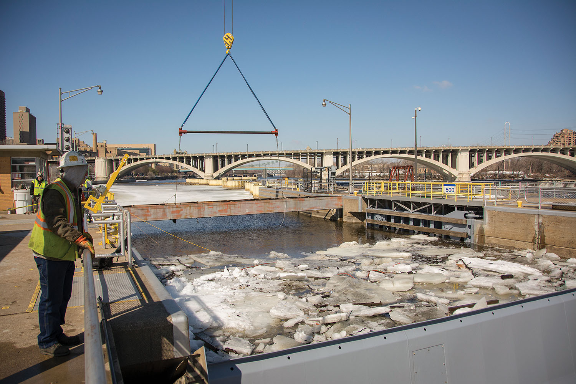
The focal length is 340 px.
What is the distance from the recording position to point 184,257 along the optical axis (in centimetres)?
1073

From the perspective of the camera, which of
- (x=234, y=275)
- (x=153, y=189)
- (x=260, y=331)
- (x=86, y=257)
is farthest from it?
(x=153, y=189)

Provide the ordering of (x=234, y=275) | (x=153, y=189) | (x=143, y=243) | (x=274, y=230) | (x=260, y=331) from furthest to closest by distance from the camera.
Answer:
(x=153, y=189) → (x=274, y=230) → (x=143, y=243) → (x=234, y=275) → (x=260, y=331)

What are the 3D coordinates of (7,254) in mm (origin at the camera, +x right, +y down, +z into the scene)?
(-6030, 1335, 7305)

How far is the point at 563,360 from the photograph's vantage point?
4.75 meters

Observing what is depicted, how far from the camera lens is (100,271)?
5809 millimetres

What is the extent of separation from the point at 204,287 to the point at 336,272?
3.73 metres

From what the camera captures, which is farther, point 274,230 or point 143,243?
point 274,230

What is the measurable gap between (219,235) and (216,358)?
16768mm

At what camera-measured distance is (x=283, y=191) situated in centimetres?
3350

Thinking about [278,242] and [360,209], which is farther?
[360,209]

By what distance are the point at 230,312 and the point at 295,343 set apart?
4.81 feet

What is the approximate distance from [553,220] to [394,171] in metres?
18.6

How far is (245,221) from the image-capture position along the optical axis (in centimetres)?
2648

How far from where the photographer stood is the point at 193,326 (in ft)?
17.3

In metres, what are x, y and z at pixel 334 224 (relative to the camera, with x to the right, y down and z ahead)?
(3.42, 2.43, 25.09)

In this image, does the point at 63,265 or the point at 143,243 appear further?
the point at 143,243

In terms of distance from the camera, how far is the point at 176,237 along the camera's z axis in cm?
1997

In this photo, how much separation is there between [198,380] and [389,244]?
1264 centimetres

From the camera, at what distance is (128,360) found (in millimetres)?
3199

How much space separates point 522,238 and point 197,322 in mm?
14540

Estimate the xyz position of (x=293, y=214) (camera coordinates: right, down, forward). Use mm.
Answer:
(500, 2166, 32719)

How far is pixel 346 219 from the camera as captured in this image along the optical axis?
2541 centimetres
